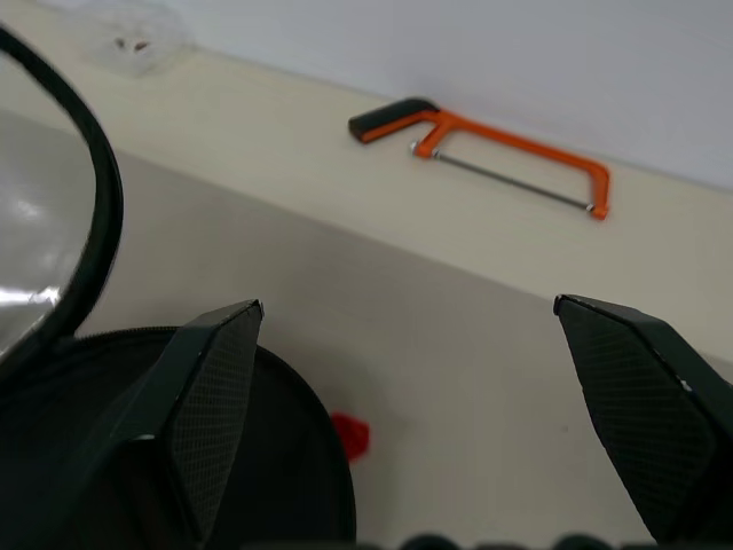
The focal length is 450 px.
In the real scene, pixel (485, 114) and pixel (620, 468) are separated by 49.1 cm, point to point.
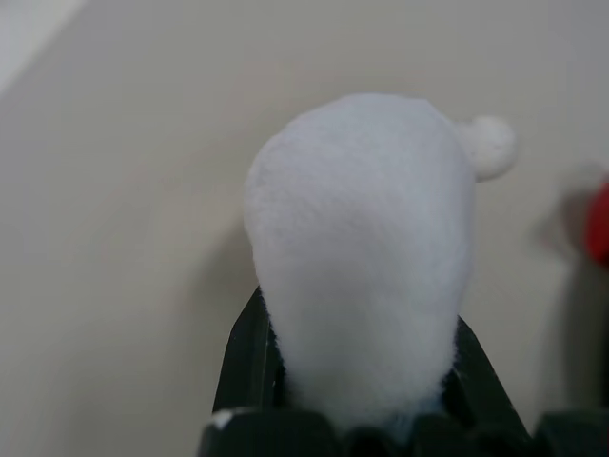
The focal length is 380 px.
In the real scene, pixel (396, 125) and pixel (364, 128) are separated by 0.5 cm, point to point.
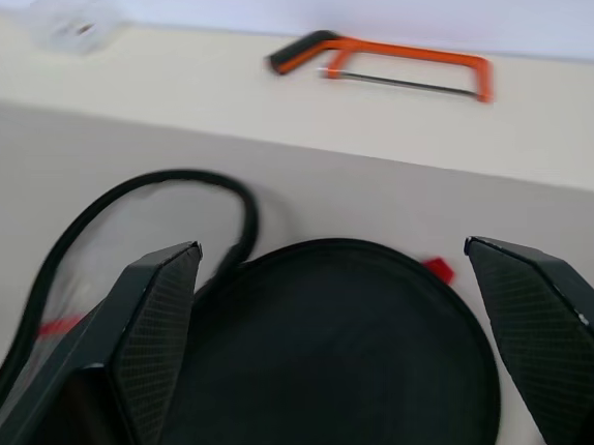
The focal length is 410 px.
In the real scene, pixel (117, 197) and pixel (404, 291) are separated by 28.5 cm, point to point.
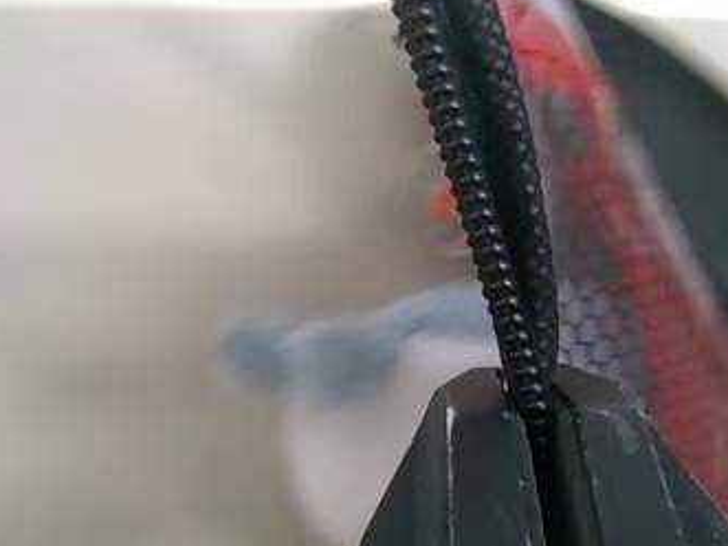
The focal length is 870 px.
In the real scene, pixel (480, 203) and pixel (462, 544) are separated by 3.4 cm, point to point.
